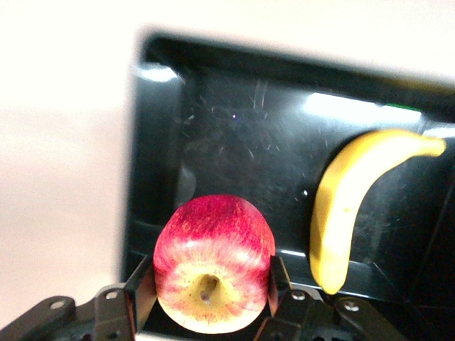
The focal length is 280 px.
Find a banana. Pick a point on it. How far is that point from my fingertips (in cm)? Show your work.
Where the fingertips would meet: at (212, 277), depth: about 16.4 cm
Banana: at (377, 152), depth: about 24.0 cm
Forward = object depth - fingertip depth = 24.0 - 16.4 = 7.6 cm
Right of the fingertips: about 14.0 cm
Down from the fingertips: about -8.1 cm
Straight-line distance = sqrt(forward^2 + right^2 + down^2) = sqrt(7.6^2 + 14.0^2 + (-8.1)^2) = 17.9 cm
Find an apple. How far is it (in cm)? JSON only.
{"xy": [215, 246], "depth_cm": 12.9}
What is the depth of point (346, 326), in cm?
10.0
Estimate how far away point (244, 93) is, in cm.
27.2
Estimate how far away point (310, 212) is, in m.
0.297
